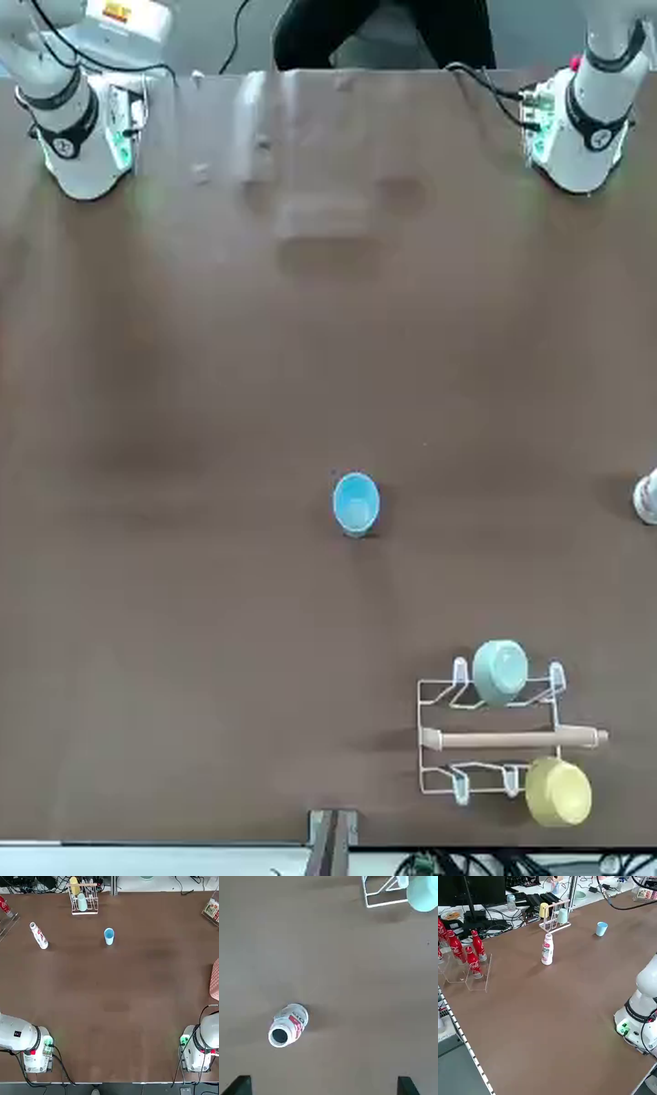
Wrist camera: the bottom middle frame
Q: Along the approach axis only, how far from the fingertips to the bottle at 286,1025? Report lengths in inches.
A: Something like 10.8 inches.
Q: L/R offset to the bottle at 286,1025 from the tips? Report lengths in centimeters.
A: It comes to 8.8 centimeters to the left.
